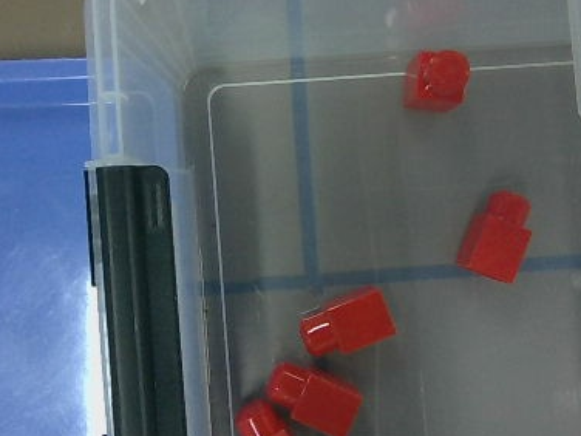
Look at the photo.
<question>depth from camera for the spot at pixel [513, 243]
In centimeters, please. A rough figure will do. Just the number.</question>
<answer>45</answer>
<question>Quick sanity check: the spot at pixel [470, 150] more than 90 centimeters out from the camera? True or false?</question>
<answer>false</answer>
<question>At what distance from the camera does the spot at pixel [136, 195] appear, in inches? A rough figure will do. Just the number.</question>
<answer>12</answer>
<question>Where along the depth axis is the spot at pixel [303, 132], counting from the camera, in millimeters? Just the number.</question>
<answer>484</answer>
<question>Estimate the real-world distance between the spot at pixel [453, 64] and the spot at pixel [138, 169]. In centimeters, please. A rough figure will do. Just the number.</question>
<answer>22</answer>
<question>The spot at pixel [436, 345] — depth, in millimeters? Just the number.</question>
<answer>489</answer>
